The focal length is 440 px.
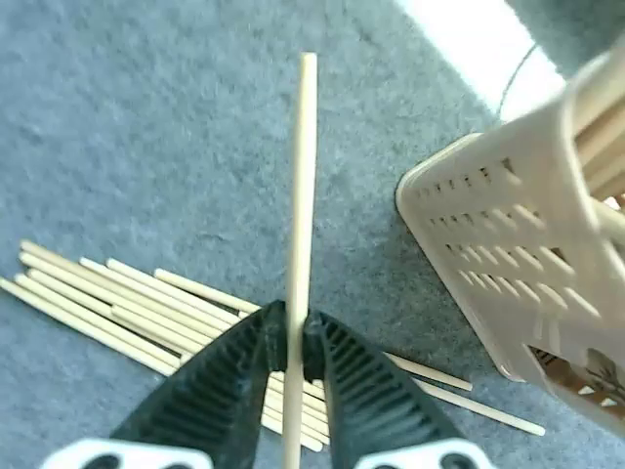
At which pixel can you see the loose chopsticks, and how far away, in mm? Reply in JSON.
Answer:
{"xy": [127, 302], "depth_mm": 244}

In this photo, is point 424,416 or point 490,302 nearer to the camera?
point 424,416

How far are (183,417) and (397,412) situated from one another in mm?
41

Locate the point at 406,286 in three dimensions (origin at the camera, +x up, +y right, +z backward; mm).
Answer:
(-31, 49, -262)

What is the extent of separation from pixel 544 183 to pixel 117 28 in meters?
0.24

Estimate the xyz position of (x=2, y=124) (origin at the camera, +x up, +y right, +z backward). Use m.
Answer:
(0.060, -0.176, -0.241)

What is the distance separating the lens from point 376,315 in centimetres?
26.0

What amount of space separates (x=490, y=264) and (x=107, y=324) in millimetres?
201

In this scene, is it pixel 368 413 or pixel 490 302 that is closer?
pixel 368 413

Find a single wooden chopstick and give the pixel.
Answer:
[304,176]

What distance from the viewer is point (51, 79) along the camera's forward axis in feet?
0.80

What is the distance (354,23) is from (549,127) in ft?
0.61

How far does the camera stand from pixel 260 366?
10.6 cm

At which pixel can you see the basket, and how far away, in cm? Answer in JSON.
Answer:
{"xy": [497, 245], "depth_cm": 17.0}

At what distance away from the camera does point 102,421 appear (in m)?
0.24

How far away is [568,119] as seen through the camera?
10.2cm

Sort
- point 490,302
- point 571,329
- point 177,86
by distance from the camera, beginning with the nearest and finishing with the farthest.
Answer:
1. point 571,329
2. point 490,302
3. point 177,86

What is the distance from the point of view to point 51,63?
0.797ft

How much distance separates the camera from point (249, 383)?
0.314 ft

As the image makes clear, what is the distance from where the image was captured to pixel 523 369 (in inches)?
9.18
